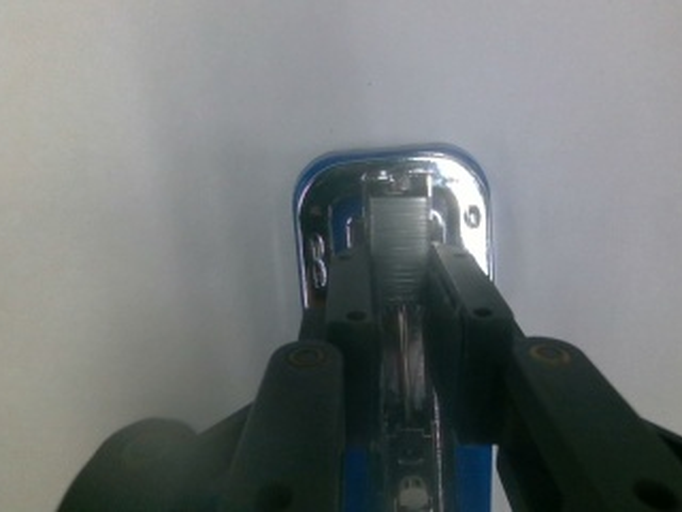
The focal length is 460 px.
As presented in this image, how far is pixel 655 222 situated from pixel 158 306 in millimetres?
158

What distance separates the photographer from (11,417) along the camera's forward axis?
16.1 centimetres

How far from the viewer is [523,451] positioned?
6.3cm

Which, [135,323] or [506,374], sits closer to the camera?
[506,374]

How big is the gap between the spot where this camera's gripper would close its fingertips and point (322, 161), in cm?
4.5

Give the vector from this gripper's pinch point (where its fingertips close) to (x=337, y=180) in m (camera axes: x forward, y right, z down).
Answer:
(0.014, -0.014, -0.027)

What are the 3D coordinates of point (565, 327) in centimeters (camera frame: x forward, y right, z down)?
(14.3, 7.1, 2.3)

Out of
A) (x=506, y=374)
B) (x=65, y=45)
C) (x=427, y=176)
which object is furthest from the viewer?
(x=65, y=45)

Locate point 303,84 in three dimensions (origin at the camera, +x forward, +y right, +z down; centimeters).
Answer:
(13.9, -1.1, -5.2)

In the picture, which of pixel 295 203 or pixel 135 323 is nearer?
pixel 295 203

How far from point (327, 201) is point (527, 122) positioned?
6.5cm

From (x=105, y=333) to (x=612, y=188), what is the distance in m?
0.167

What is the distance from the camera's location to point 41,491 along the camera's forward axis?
0.164 metres

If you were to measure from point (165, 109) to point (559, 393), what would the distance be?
0.437 ft

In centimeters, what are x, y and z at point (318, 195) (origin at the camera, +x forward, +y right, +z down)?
(12.7, -0.6, -1.7)

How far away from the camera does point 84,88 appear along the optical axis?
0.144m

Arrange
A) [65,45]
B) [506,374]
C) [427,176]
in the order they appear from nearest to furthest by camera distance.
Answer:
[506,374]
[427,176]
[65,45]

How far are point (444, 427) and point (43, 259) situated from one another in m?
0.135

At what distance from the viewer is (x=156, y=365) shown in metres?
0.155

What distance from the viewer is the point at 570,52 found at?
0.133 m

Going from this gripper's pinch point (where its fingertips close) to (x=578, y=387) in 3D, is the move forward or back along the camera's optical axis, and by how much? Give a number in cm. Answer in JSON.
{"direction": "back", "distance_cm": 5.2}

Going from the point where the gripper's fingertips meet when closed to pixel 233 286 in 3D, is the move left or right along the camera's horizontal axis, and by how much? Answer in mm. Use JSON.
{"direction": "left", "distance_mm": 47}

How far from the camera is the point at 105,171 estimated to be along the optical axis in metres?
0.147

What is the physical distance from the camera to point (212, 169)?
145 mm

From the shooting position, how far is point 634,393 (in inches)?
5.69

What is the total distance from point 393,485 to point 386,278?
0.047 meters

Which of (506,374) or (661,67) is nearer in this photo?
(506,374)
